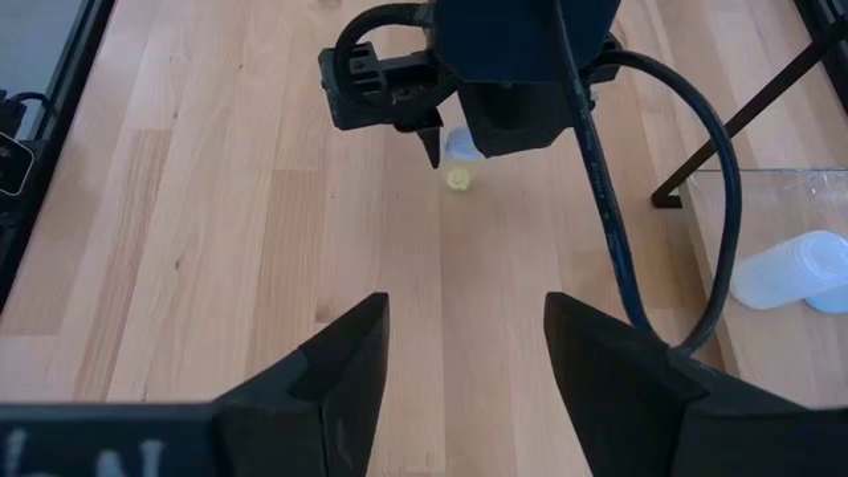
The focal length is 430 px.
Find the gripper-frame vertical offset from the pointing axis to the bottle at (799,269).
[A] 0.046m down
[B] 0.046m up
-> A
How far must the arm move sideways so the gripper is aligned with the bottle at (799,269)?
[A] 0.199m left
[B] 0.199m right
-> B
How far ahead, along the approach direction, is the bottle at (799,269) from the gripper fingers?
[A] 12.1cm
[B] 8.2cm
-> A
